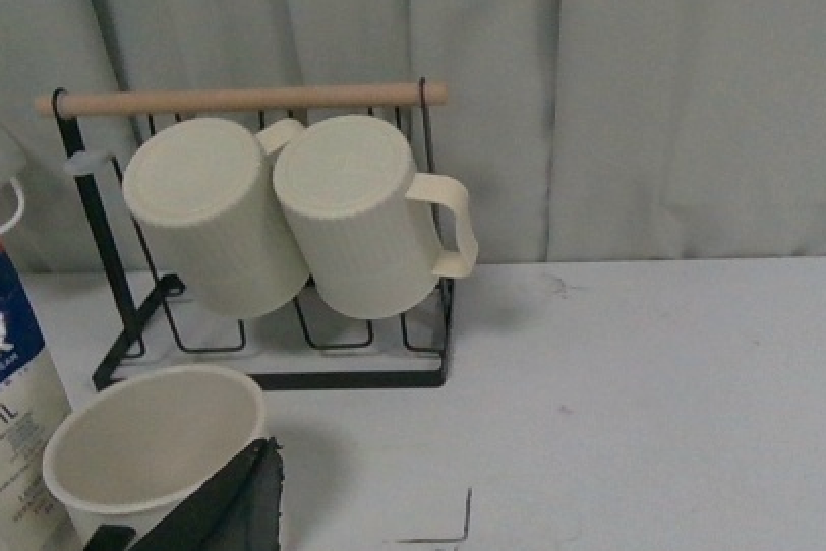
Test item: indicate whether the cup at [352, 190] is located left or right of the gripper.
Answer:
left
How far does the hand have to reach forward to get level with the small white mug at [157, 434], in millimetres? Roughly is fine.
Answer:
231mm
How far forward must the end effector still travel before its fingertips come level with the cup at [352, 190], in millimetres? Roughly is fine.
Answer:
305mm
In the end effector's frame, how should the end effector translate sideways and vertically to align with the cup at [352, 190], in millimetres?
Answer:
92mm to the left / 108mm down
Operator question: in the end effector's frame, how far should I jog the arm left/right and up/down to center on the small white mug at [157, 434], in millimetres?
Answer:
188mm to the left / 208mm down
